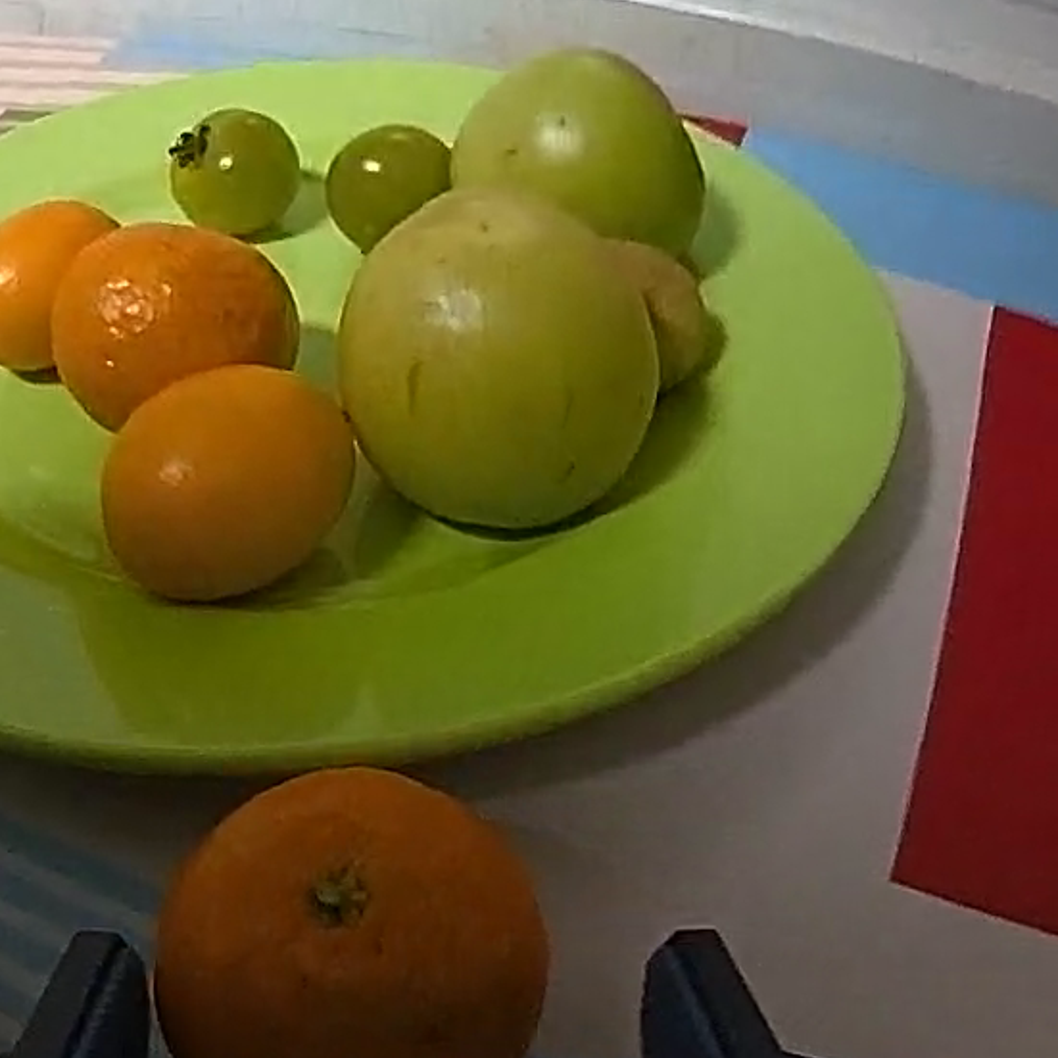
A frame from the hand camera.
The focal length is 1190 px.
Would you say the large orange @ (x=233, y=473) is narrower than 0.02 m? No
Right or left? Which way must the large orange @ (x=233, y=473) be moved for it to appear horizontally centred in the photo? right
